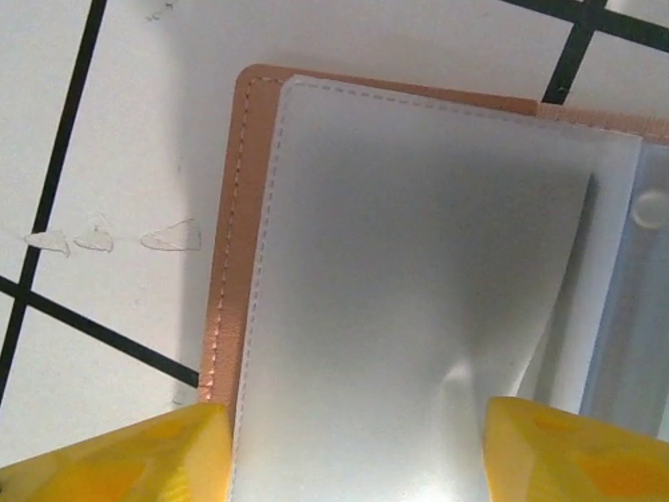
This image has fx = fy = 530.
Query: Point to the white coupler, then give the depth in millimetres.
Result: I can't spot any white coupler.
Query: What's the depth to the surface at <123, 291>?
Result: Estimated at 125 mm.
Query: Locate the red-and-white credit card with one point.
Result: I can't answer that: there isn't a red-and-white credit card in the photo.
Query: Estimate, in the real 3D scene, the distance from the surface at <326, 236> to the surface at <552, 10>.
Result: I get 60 mm.
